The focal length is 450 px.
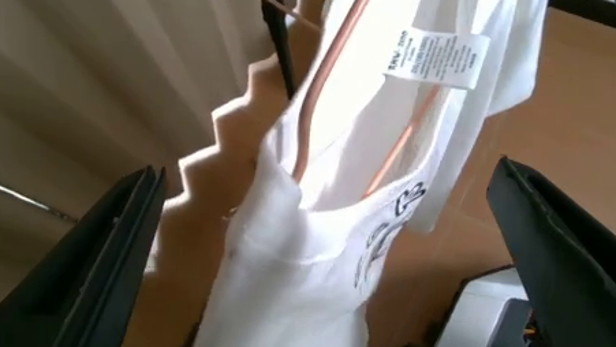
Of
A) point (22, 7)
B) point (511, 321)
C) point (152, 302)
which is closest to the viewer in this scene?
point (22, 7)

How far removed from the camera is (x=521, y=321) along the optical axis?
100.6cm

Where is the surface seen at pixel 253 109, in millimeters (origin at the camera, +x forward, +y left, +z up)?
(1464, 181, 207)

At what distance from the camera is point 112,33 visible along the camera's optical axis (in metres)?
0.814

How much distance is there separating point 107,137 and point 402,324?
0.882m

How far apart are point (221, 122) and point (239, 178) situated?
198mm

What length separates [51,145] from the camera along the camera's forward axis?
2.651 feet

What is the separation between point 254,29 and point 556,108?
3.074 feet

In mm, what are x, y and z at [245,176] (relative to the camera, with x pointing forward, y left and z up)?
(1381, 197, -12)

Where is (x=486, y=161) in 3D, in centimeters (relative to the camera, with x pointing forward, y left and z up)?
(134.3, -53.3, 3.3)

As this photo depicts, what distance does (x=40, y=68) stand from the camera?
712mm

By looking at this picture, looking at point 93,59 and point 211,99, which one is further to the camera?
point 211,99

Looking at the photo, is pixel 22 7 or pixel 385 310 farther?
pixel 385 310

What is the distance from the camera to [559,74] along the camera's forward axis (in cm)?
142.0

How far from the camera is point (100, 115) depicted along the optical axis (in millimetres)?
886

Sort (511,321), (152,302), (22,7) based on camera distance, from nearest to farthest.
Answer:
(22,7) → (511,321) → (152,302)

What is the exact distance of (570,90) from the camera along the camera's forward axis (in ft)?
4.575

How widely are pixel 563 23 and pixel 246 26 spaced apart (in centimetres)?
103.6

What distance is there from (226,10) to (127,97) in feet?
1.145

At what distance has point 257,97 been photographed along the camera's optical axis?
1.479m

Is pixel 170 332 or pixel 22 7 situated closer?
pixel 22 7

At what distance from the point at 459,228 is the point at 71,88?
1.036m

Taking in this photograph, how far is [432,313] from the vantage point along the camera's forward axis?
3.934 ft
